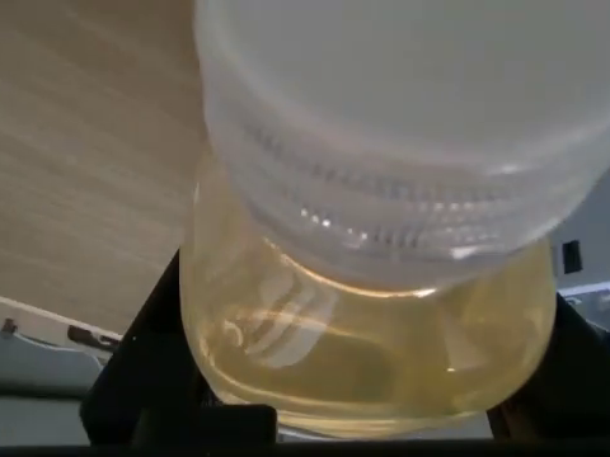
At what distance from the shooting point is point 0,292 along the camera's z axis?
11.87 inches

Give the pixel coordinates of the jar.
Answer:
(367,265)

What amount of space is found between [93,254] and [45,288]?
0.044 metres

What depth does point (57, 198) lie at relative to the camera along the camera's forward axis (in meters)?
0.342

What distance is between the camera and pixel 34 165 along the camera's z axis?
1.116 feet

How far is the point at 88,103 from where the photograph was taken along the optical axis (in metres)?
0.380

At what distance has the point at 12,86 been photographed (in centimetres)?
34.8

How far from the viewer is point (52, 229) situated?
0.333 metres

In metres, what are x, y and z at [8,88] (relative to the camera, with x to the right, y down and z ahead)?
(-0.255, -0.120, 0.346)

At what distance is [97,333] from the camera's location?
339mm

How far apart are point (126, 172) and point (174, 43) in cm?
17.1

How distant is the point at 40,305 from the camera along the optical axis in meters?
0.313

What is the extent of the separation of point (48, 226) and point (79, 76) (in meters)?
0.151

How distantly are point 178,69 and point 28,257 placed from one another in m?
0.247

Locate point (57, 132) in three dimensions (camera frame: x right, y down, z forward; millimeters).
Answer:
(-218, -85, 358)
